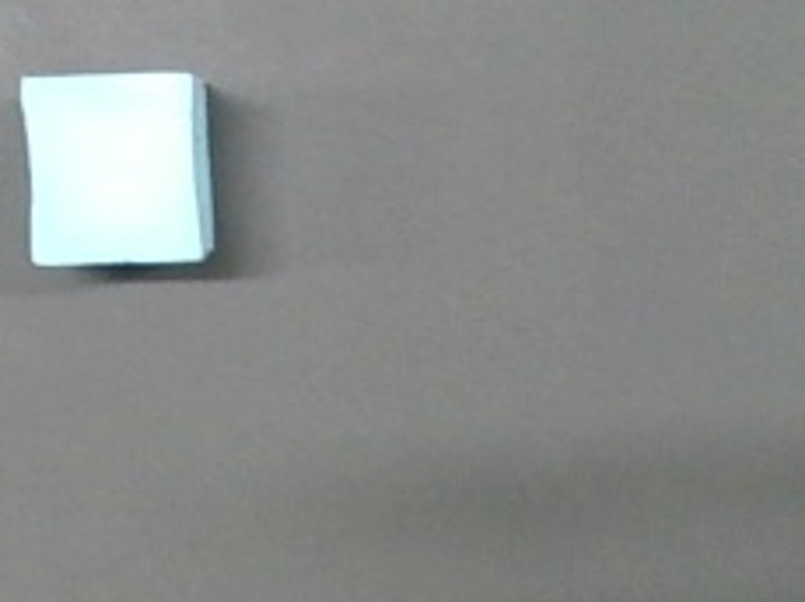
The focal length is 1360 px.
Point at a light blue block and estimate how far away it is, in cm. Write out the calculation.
Location: (117, 138)
Endpoints: (112, 76), (123, 265)
Apparent size = sqrt((123 - 112)**2 + (265 - 76)**2) = 189 px
Real size ~ 6.4 cm
Distance from the camera = focal length * real size / apparent size = 1360 * 6.4 / 189 = 46.1 cm
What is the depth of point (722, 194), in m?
0.510
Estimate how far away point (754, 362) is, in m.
0.524
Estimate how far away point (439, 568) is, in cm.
54.4
